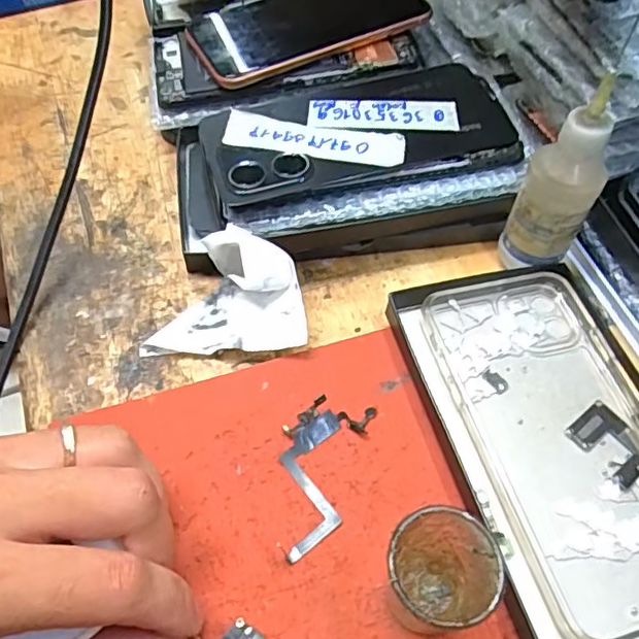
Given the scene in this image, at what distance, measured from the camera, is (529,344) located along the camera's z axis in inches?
11.37

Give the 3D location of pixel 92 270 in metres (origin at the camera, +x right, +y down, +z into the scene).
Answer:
(-0.122, -0.026, 0.318)

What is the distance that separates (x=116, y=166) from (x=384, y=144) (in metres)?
0.167

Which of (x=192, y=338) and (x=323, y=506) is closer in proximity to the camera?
(x=323, y=506)

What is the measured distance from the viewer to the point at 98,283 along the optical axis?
31.4 centimetres

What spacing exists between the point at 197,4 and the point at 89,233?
0.582 ft

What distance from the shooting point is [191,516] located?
0.242 metres

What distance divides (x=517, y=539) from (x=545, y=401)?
66mm

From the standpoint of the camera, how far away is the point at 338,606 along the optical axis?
226 millimetres

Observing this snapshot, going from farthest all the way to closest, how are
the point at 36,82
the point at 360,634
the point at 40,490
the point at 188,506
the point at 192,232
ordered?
the point at 36,82 > the point at 192,232 > the point at 188,506 > the point at 360,634 > the point at 40,490

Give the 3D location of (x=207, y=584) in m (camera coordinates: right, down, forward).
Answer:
(-0.043, 0.103, 0.230)

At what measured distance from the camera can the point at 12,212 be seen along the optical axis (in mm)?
339

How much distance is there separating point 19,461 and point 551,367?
22.7cm

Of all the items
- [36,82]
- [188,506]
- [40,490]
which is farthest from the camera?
[36,82]

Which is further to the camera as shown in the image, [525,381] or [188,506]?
[525,381]

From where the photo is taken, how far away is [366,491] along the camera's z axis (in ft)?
0.821

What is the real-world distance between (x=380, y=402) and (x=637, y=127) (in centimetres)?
18.8

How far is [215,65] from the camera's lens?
1.174 feet

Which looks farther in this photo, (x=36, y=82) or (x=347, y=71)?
(x=36, y=82)

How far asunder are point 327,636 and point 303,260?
0.181m

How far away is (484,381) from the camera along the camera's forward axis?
0.275m

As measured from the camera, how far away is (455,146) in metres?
0.312

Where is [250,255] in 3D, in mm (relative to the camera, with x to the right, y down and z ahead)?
(-33, -31, 287)
